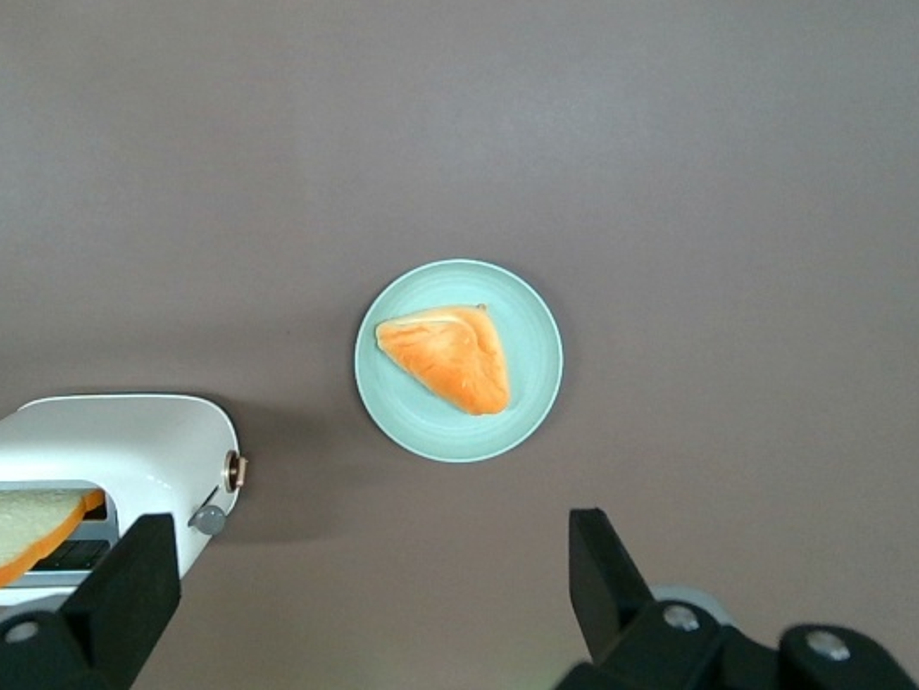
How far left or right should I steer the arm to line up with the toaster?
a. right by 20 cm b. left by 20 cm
b
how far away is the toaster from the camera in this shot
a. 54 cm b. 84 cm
a
